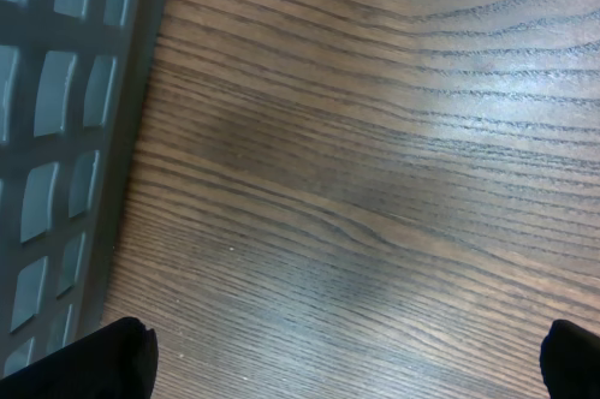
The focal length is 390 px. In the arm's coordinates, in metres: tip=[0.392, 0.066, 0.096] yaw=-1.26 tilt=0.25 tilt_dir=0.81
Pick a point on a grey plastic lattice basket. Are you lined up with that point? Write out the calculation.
Grey plastic lattice basket: pixel (52, 42)
Going straight down, the gripper lands at: (359, 223)
Error right in the image ≈ -0.081 m
Error up in the image ≈ 0.072 m
Image right, in the arm's axes = (cos(yaw), sin(yaw)) = (cos(-1.26), sin(-1.26)) = (0.306, -0.952)
Image up, in the arm's axes = (-sin(yaw), cos(yaw)) = (0.952, 0.306)
Move = error right * image right + error up * image up = -0.081 * (0.306, -0.952) + 0.072 * (0.952, 0.306) = (0.044, 0.099) m
New position = tip + move = (0.392, 0.066) + (0.044, 0.099) = (0.436, 0.165) m
Length of the move = sqrt(0.044^2 + 0.099^2) = 0.108 m
Lined up (within 0.02 m)? 0.108 >= 0.02, so no
